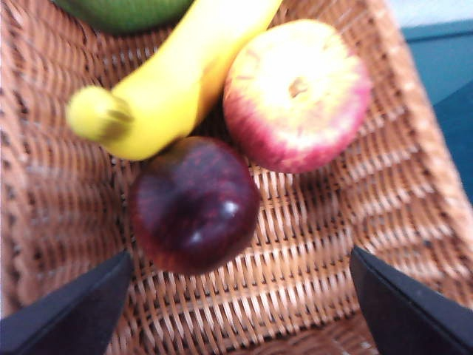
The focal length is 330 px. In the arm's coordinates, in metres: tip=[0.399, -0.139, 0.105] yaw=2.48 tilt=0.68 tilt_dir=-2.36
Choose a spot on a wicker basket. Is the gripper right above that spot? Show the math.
Wicker basket: at (318, 245)
Going straight down, the gripper lands at: (231, 269)
Error right in the image ~ 0.050 m
Error up in the image ~ 0.014 m
Image right, in the arm's axes = (cos(yaw), sin(yaw)) = (cos(2.48), sin(2.48)) = (-0.789, 0.614)
Image up, in the arm's axes = (-sin(yaw), cos(yaw)) = (-0.614, -0.789)
Move = error right * image right + error up * image up = 0.050 * (-0.789, 0.614) + 0.014 * (-0.614, -0.789) = (-0.048, 0.020) m
Target = tip + move = (0.399, -0.139) + (-0.048, 0.020) = (0.351, -0.119) m
Length of the move = sqrt((-0.048)**2 + 0.020**2) = 0.052 m
Lined up (within 0.02 m)? 0.052 >= 0.02, so no
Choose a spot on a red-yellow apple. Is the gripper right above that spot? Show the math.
Red-yellow apple: at (295, 92)
Going straight down, the gripper lands at: (231, 269)
Error right in the image ~ 0.023 m
Error up in the image ~ 0.072 m
Image right, in the arm's axes = (cos(yaw), sin(yaw)) = (cos(2.48), sin(2.48)) = (-0.789, 0.614)
Image up, in the arm's axes = (-sin(yaw), cos(yaw)) = (-0.614, -0.789)
Move = error right * image right + error up * image up = 0.023 * (-0.789, 0.614) + 0.072 * (-0.614, -0.789) = (-0.062, -0.043) m
Target = tip + move = (0.399, -0.139) + (-0.062, -0.043) = (0.337, -0.182) m
Length of the move = sqrt((-0.062)**2 + (-0.043)**2) = 0.075 m
Lined up (within 0.02 m)? 0.075 >= 0.02, so no
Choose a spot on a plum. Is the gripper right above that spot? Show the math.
Plum: at (194, 203)
Going straight down, the gripper lands at: (231, 269)
Error right in the image ~ -0.020 m
Error up in the image ~ 0.021 m
Image right, in the arm's axes = (cos(yaw), sin(yaw)) = (cos(2.48), sin(2.48)) = (-0.789, 0.614)
Image up, in the arm's axes = (-sin(yaw), cos(yaw)) = (-0.614, -0.789)
Move = error right * image right + error up * image up = -0.020 * (-0.789, 0.614) + 0.021 * (-0.614, -0.789) = (0.003, -0.029) m
Target = tip + move = (0.399, -0.139) + (0.003, -0.029) = (0.402, -0.168) m
Length of the move = sqrt(0.003**2 + (-0.029)**2) = 0.029 m
Lined up (within 0.02 m)? 0.029 >= 0.02, so no
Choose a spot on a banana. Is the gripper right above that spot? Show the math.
Banana: at (166, 84)
Going straight down, the gripper lands at: (231, 269)
Error right in the image ~ -0.034 m
Error up in the image ~ 0.075 m
Image right, in the arm's axes = (cos(yaw), sin(yaw)) = (cos(2.48), sin(2.48)) = (-0.789, 0.614)
Image up, in the arm's axes = (-sin(yaw), cos(yaw)) = (-0.614, -0.789)
Move = error right * image right + error up * image up = -0.034 * (-0.789, 0.614) + 0.075 * (-0.614, -0.789) = (-0.019, -0.080) m
Target = tip + move = (0.399, -0.139) + (-0.019, -0.080) = (0.380, -0.219) m
Length of the move = sqrt((-0.019)**2 + (-0.080)**2) = 0.082 m
Lined up (within 0.02 m)? 0.082 >= 0.02, so no
